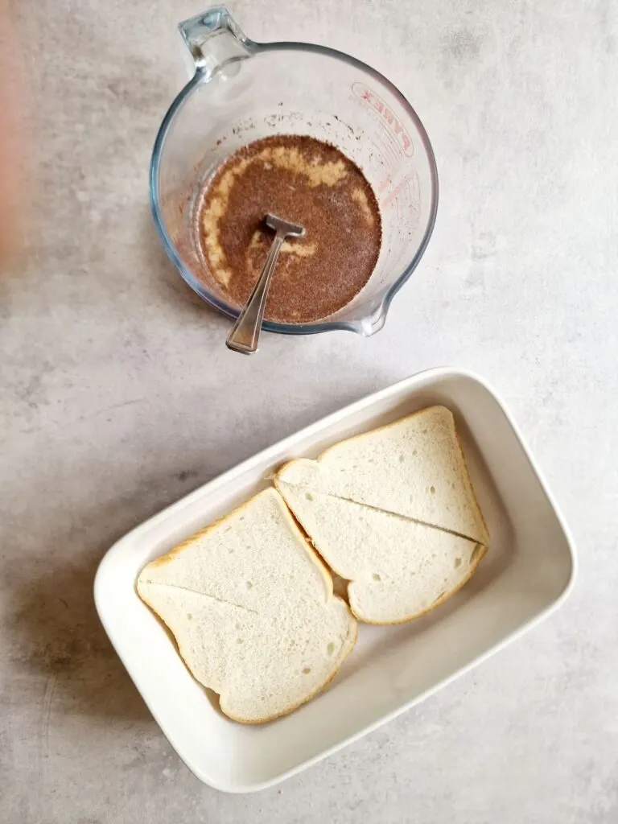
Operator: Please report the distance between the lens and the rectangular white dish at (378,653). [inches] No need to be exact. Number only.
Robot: 26
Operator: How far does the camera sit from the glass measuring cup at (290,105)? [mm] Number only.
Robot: 634
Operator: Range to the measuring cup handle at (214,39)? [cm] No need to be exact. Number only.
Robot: 57
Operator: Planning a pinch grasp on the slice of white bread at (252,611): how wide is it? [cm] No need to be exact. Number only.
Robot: 12
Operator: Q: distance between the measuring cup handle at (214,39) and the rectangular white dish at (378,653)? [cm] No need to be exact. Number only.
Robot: 36
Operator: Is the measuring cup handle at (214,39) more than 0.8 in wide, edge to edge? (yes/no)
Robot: Yes.
